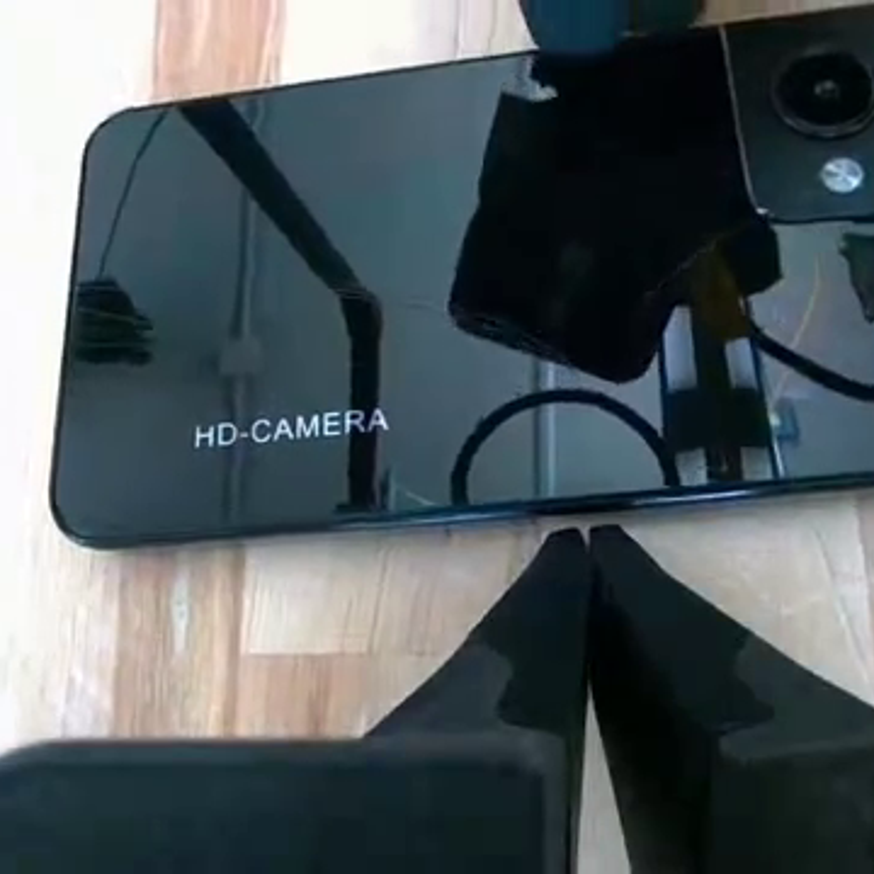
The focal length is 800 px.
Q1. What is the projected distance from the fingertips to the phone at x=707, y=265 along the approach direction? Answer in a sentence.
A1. The forward distance from the fingertips along the approach axis to the phone at x=707, y=265 is 2.7cm.

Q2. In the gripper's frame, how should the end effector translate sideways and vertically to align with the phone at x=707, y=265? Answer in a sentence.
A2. The sideways and vertical offset from the gripper's axis to the phone at x=707, y=265 is 1.9cm to the right and 3.8cm up.

